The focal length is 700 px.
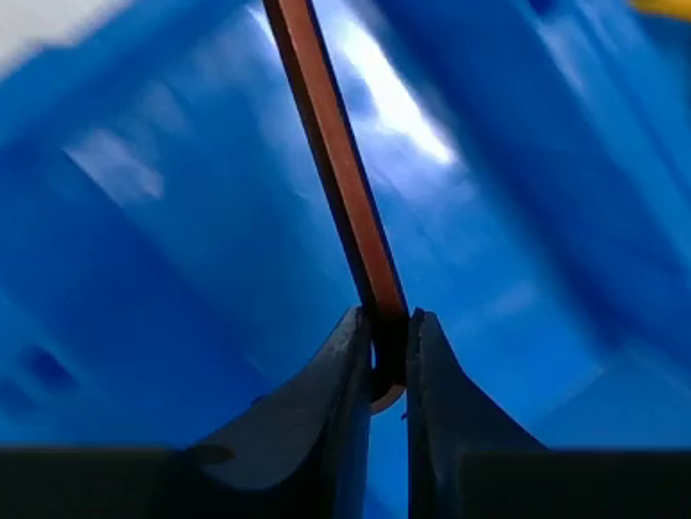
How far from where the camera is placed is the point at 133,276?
23.5 cm

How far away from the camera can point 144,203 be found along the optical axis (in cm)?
26.4

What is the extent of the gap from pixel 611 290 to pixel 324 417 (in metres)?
0.201

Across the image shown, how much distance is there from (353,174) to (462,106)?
0.149 m

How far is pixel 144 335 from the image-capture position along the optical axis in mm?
209

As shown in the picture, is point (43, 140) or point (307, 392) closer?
point (307, 392)

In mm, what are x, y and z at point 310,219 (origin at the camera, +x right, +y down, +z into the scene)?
(-13, -15, 272)

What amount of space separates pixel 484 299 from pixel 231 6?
0.147 m

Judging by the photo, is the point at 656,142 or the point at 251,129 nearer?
the point at 656,142

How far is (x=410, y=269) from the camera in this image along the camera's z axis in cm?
28.0

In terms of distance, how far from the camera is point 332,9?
25.5 centimetres

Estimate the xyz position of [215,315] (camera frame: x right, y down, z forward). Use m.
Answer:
(-0.049, 0.022, 0.276)

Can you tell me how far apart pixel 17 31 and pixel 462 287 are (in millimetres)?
186

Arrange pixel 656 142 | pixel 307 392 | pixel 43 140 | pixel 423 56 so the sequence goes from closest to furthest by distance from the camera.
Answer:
pixel 307 392, pixel 656 142, pixel 43 140, pixel 423 56

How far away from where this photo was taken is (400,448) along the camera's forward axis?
0.976 feet

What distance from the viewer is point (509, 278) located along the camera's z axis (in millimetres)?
285

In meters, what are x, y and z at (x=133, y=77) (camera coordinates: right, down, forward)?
(-0.072, -0.062, 0.246)

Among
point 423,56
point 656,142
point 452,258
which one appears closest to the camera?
point 656,142

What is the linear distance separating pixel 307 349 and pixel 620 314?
0.126 m

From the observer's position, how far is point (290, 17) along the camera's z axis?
4.68 inches

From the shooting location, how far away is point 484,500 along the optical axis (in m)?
0.032

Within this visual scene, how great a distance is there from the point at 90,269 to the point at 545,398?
0.191 metres
